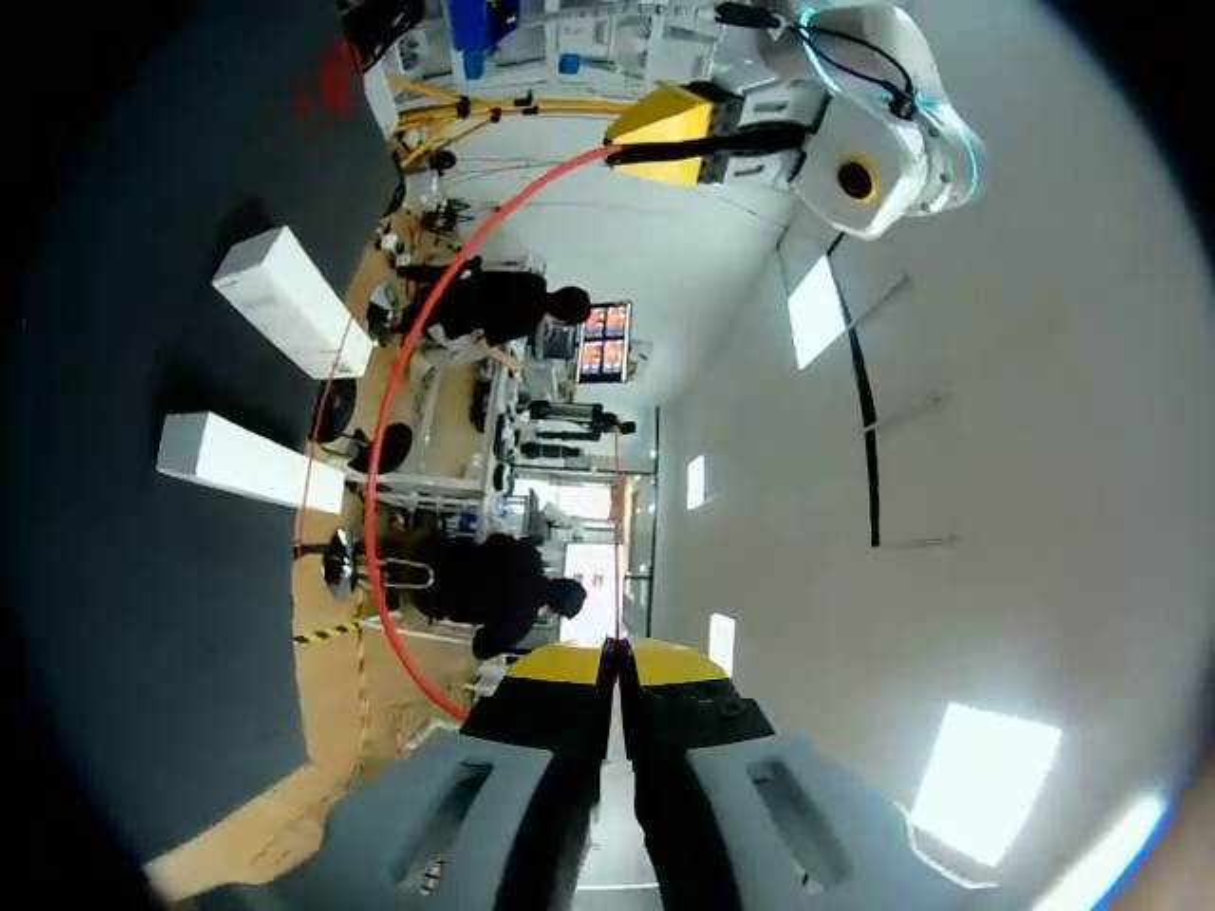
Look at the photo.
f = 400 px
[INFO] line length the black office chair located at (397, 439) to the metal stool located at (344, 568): 99.8 centimetres.
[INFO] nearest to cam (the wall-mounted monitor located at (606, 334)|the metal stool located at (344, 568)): The metal stool.
